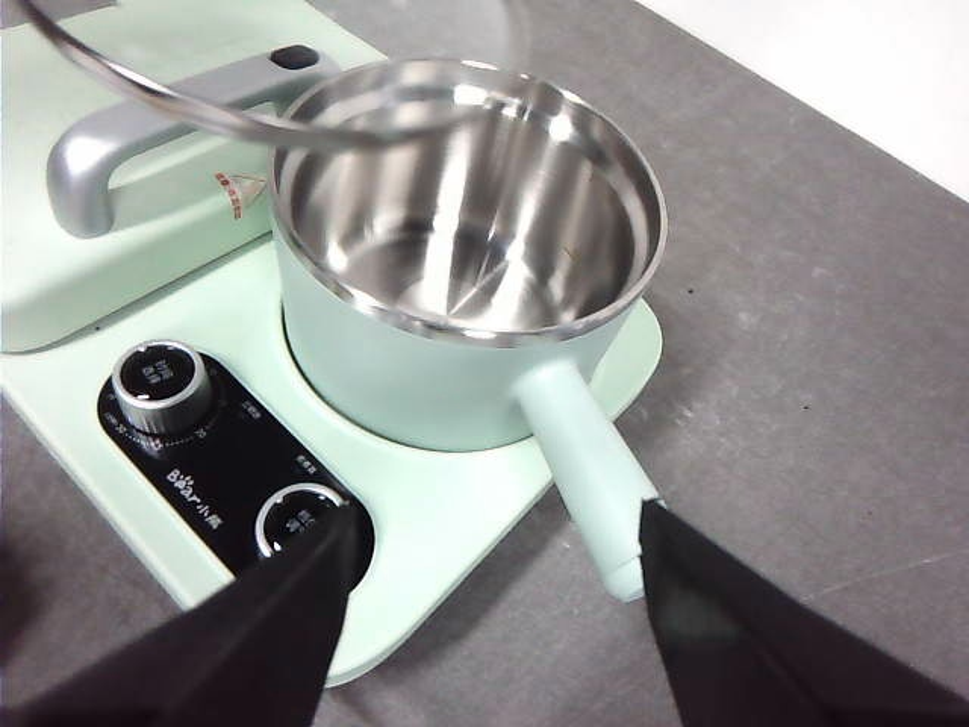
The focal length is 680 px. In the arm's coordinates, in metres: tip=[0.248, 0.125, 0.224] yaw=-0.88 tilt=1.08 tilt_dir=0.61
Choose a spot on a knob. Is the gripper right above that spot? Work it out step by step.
Knob: at (159, 379)
Going straight down, the gripper lands: below the image
Offset right in the image ≈ -0.113 m
Offset up in the image ≈ 0.108 m
Image right, in the arm's axes = (cos(yaw), sin(yaw)) = (cos(-0.88), sin(-0.88)) = (0.637, -0.771)
Image up, in the arm's axes = (-sin(yaw), cos(yaw)) = (0.771, 0.637)
Move = offset right × image right + offset up × image up = -0.113 × (0.637, -0.771) + 0.108 × (0.771, 0.637) = (0.011, 0.156) m
Goal = tip + move = (0.248, 0.125) + (0.011, 0.156) = (0.259, 0.281) m
Length of the move = √(0.011² + 0.156²) = 0.156 m
Lined up (within 0.02 m)? 0.156 ≥ 0.02, so no
